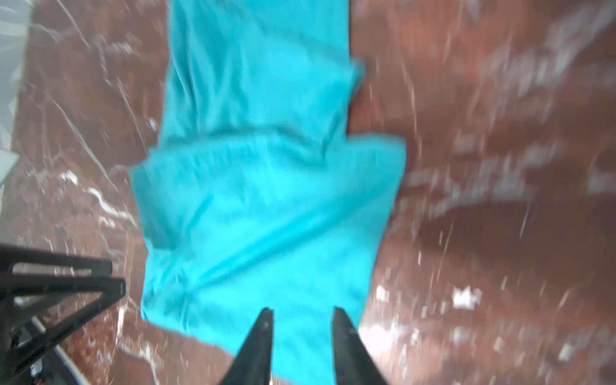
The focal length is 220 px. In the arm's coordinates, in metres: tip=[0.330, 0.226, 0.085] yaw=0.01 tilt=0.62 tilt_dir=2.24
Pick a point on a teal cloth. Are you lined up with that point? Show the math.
Teal cloth: pixel (267, 199)
Going straight down, the gripper lands at: (335, 269)
Error right in the picture ≈ -0.055 m
Error up in the picture ≈ 0.047 m
Picture right, in the arm's axes = (cos(yaw), sin(yaw)) = (cos(0.01), sin(0.01)) = (1.000, 0.010)
Picture up, in the arm's axes = (-sin(yaw), cos(yaw)) = (-0.010, 1.000)
Move = error right × picture right + error up × picture up = -0.055 × (1.000, 0.010) + 0.047 × (-0.010, 1.000) = (-0.055, 0.046) m
Goal = tip + move = (0.330, 0.226) + (-0.055, 0.046) = (0.275, 0.272) m
Length of the move = √((-0.055)² + 0.046²) = 0.072 m
Lined up (within 0.02 m)? 0.072 ≥ 0.02, so no
